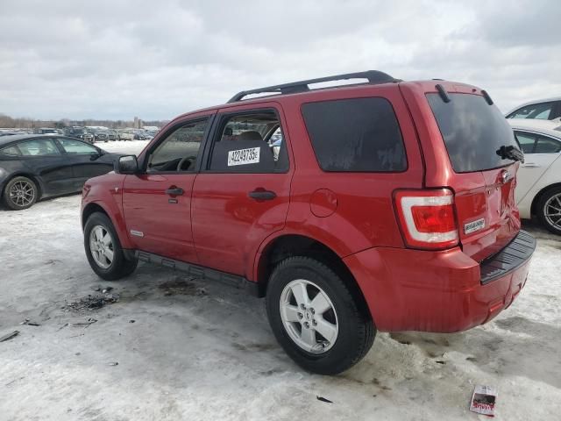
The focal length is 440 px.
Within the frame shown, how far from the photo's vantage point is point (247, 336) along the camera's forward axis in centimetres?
348

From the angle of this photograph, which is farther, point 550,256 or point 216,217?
point 550,256

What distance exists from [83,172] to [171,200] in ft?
24.6

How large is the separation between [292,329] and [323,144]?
4.17 ft

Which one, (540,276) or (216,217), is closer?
(216,217)

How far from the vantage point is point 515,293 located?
107 inches

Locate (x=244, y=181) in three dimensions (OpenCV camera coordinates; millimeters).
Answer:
(-265, -214, 3182)

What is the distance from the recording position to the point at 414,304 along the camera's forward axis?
7.90 feet

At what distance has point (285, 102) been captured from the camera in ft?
10.1

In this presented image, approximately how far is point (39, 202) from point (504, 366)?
10182mm

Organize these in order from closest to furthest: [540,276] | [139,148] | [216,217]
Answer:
[216,217] < [540,276] < [139,148]

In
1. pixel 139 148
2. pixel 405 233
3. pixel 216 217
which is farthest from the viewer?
pixel 139 148

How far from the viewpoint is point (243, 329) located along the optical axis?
3617 millimetres

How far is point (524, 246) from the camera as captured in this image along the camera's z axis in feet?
9.91

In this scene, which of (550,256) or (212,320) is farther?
(550,256)

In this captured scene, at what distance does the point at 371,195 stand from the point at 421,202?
0.28m

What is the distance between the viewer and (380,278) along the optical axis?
8.09 feet

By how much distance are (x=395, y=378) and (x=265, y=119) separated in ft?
6.85

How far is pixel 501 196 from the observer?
113 inches

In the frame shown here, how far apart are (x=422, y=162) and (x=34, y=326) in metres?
3.44

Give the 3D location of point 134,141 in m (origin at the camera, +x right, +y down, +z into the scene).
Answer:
(-16.71, -7.88, 49.97)

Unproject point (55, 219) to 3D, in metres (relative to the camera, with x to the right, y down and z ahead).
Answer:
(-4.23, 0.17, 8.21)

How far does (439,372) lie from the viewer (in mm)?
2889
